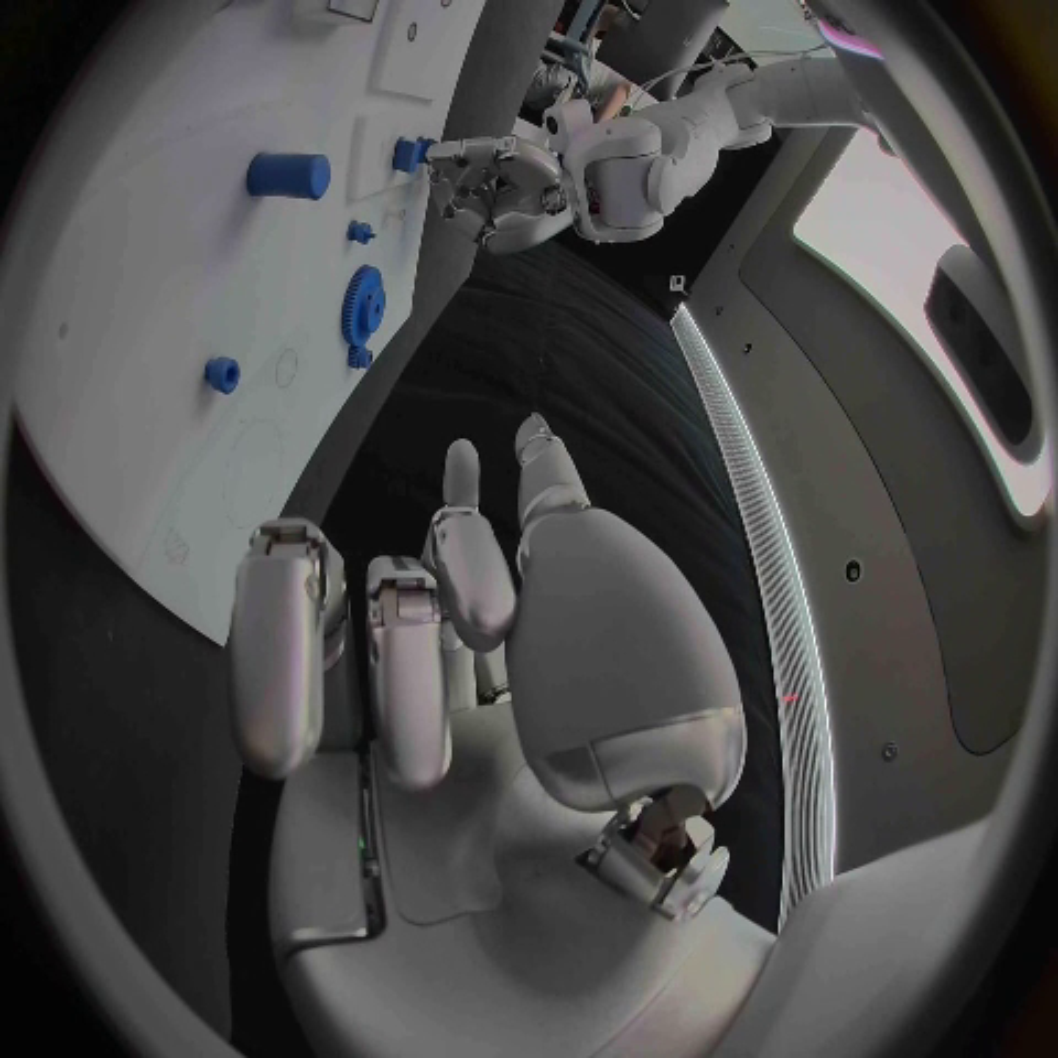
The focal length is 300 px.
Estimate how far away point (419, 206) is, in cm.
24.4
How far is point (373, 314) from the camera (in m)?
0.223
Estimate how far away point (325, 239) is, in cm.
13.7
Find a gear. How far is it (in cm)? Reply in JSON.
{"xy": [362, 300], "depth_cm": 20.6}
